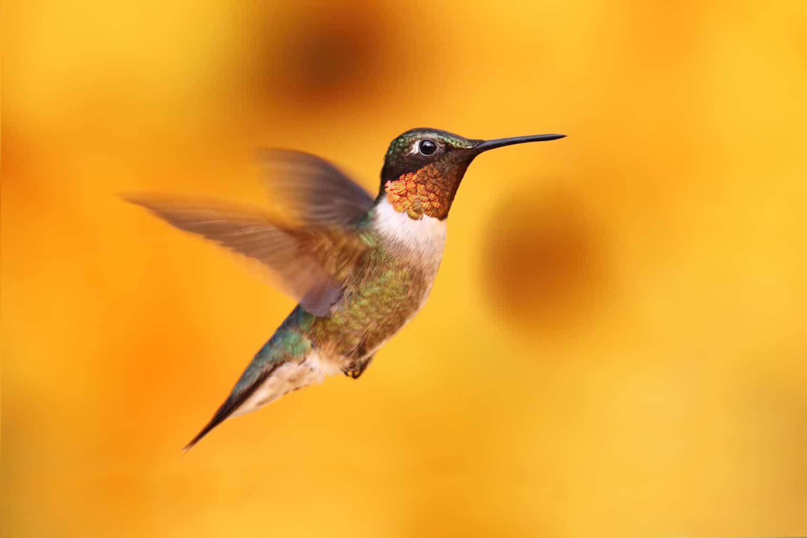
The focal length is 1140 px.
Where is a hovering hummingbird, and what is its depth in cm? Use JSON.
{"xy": [340, 257], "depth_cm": 19.9}
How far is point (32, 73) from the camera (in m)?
0.234
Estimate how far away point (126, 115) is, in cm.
23.5
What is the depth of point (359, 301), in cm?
20.3
